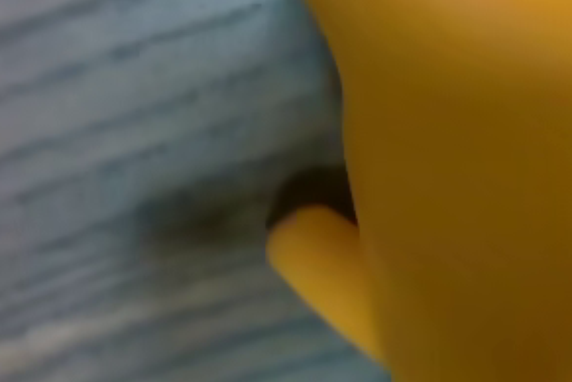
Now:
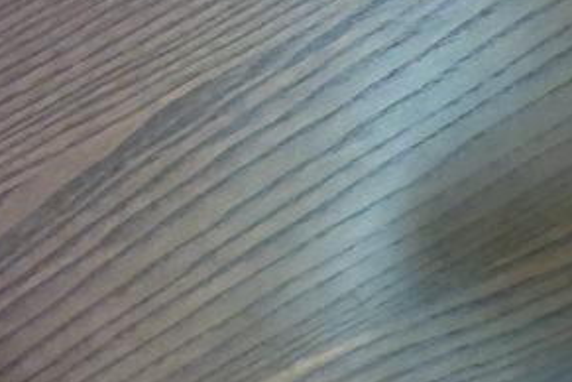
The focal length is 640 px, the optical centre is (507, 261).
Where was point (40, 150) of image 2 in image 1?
out of view
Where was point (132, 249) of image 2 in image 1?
out of view
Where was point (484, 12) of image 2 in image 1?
out of view
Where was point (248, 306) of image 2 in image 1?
out of view
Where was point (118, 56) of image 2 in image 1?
out of view
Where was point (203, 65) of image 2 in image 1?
out of view
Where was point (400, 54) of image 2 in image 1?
out of view
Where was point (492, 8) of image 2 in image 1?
out of view
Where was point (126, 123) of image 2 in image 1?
out of view
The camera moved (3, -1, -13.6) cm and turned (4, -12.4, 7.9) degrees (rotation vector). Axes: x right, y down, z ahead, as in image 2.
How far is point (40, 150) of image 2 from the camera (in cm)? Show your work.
Match in image 1: out of view, so can't triangulate
Depth ~ 25.9 cm
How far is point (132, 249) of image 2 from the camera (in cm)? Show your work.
Match in image 1: out of view, so can't triangulate
Depth ~ 26.7 cm
